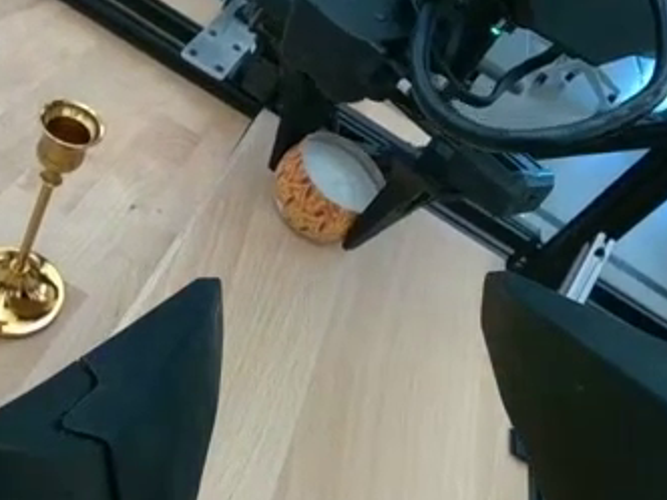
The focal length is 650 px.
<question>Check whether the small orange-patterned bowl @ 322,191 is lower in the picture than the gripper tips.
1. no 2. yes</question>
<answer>1</answer>
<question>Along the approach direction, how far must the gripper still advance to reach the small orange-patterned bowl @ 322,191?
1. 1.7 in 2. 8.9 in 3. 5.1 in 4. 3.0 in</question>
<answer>2</answer>
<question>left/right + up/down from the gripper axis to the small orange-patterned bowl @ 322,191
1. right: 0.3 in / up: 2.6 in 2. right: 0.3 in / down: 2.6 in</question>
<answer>2</answer>
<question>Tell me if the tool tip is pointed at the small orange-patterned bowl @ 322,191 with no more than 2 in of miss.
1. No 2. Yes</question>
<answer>1</answer>
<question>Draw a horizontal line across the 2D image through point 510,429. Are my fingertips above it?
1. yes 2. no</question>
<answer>1</answer>
